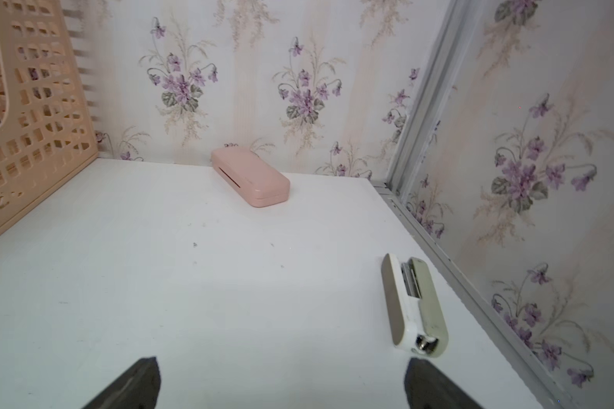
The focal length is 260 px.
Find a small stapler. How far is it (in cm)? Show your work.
Location: (415, 315)
Endpoints: (388, 309), (438, 300)
Span in pixels = √((438 − 388)² + (309 − 300)²) = 51 px
Physical span ≈ 4.5 cm
Distance = focal length × physical span ÷ span in pixels = 260 × 4.5 ÷ 51 = 22.9 cm
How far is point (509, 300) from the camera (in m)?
0.340
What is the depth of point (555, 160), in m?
0.300
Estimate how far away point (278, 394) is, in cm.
19.1
